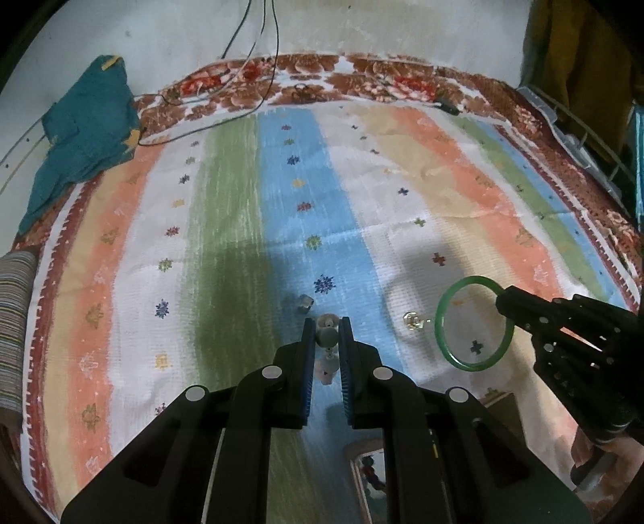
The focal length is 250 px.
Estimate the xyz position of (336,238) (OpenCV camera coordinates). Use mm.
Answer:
(12, -33, 292)

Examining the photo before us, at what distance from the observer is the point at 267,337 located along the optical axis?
0.741ft

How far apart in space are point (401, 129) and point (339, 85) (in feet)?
0.883

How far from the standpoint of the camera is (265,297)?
25.0 cm

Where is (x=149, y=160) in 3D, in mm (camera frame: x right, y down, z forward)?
(-371, -221, 386)

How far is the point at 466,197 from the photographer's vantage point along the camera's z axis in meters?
0.343

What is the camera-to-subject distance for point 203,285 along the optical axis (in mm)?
249

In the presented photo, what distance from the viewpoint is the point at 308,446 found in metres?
0.170

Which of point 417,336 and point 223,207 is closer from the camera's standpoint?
point 417,336

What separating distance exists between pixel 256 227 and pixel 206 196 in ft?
0.357

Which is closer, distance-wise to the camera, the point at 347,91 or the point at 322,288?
the point at 322,288

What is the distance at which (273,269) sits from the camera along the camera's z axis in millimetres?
268

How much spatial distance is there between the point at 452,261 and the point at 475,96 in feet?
2.572

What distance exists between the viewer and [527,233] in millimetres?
315

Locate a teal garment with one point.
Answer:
(81, 133)

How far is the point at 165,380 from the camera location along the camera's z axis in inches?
7.43

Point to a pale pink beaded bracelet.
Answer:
[327,335]

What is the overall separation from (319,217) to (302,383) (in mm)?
254

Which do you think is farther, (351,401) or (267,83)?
(267,83)

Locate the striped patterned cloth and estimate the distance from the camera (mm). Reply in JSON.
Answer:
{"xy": [242, 202], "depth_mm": 321}
